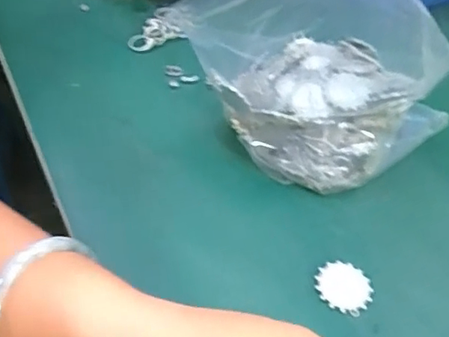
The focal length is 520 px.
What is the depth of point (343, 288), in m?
0.334
